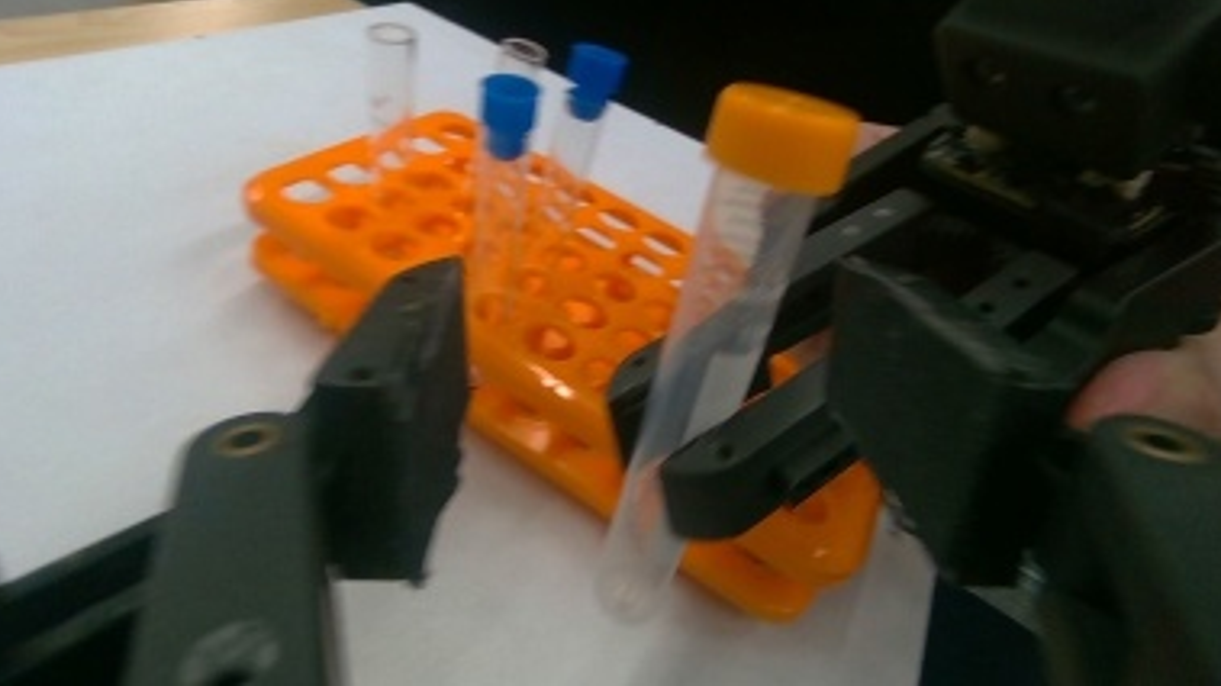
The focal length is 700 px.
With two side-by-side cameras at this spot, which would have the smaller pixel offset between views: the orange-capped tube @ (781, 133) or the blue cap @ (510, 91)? the blue cap
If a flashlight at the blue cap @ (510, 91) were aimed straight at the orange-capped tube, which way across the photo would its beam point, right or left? right
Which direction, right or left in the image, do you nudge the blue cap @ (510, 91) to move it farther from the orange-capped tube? left
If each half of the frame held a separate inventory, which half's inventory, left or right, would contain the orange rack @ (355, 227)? left
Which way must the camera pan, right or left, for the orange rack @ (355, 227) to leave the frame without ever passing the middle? right
